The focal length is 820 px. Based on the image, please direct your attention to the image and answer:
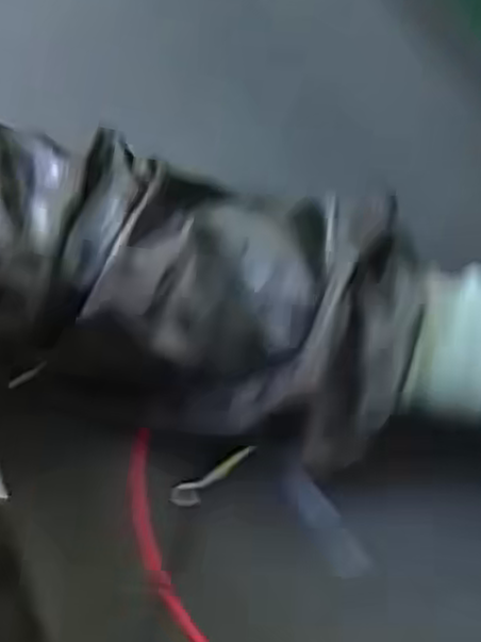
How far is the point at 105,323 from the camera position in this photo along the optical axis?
12.12 inches

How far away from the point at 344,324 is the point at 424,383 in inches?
1.63

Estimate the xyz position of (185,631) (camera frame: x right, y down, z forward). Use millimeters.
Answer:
(-21, 120, 330)

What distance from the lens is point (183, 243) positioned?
0.302 m

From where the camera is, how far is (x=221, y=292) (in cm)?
30.5

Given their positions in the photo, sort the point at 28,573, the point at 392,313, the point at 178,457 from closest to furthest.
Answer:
the point at 392,313 → the point at 28,573 → the point at 178,457

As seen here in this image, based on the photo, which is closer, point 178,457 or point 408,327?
point 408,327

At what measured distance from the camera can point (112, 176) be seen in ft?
1.011

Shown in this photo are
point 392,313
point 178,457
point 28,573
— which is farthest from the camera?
point 178,457

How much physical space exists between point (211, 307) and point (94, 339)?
0.049 meters

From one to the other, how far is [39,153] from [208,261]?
0.078m

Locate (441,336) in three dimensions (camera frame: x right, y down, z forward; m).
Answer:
(0.075, 0.006, 0.308)

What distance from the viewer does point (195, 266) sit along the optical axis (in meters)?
0.304

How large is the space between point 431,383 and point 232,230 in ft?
0.303

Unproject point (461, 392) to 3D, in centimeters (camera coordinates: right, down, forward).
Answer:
(8.1, 2.6, 30.2)

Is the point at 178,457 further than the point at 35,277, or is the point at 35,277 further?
the point at 178,457

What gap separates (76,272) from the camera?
305 millimetres

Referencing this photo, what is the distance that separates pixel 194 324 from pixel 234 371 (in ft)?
0.079

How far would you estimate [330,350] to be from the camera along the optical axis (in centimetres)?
28.8

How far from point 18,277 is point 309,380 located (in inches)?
4.28

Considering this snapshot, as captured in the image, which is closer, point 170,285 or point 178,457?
point 170,285

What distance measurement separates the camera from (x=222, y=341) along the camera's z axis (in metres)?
0.309

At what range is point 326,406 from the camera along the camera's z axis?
29.9cm
